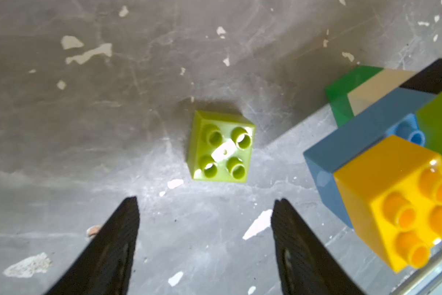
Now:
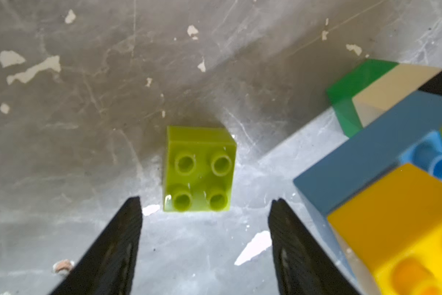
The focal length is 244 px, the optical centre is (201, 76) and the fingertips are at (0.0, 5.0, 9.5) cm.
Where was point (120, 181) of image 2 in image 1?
[152, 156]
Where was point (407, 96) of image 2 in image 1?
[391, 91]
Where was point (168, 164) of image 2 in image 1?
[199, 139]
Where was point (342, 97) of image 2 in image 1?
[338, 95]
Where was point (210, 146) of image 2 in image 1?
[235, 125]
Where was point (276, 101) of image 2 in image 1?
[284, 95]
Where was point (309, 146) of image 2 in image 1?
[309, 136]
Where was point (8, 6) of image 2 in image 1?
out of view
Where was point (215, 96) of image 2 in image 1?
[235, 87]
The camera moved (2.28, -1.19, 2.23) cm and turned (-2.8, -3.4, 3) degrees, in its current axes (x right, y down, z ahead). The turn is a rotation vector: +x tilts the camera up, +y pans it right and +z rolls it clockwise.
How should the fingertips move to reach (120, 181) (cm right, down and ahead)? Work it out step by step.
In image 1: (152, 156)
Lens distortion: small
With the camera's turn undone = (152, 156) rotated by (2.8, 3.4, -3) degrees = (171, 144)
Parallax in x = 171 - 120 = 51 px
Pixels from centre = 171 - 201 = -30 px
Depth = (focal length × move right - pixels from centre × move ahead) / parallax = (244 × 2.28 - (-30) × 2.23) / 51 = (556.32 - (-66.9)) / 51 = 623.22 / 51 = 12.2 cm
Right of the camera ≈ -4.0 cm
Down from the camera ≈ 4.9 cm
From the fingertips = (right, down, depth) - fingertips = (-4.0, 4.9, 12.2) - (0.0, 5.0, 9.5) = (-4.0, -0.1, 2.7) cm
Would closing now pinch that exact spot? no
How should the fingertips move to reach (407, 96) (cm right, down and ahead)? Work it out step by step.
In image 1: (391, 91)
Lens distortion: small
With the camera's turn undone = (391, 91) rotated by (2.8, 3.4, -3) degrees = (415, 69)
Parallax in y = 69 - 96 = -27 px
Pixels from centre = 69 - 76 = -7 px
Depth = (focal length × move down - pixels from centre × move ahead) / parallax = (244 × (-1.19) - (-7) × 2.23) / (-27) = (-290.36 - (-15.61)) / (-27) = -274.75 / (-27) = 10.2 cm
Right of the camera = (x - centre x) × depth / focal length = (407 - 201) × 10.2 / 244 = 8.6 cm
Down from the camera = (y - centre y) × depth / focal length = (96 - 76) × 10.2 / 244 = 0.8 cm
From the fingertips = (right, down, depth) - fingertips = (8.6, 0.8, 10.2) - (0.0, 5.0, 9.5) = (8.6, -4.2, 0.7) cm
Would closing now pinch that exact spot? no
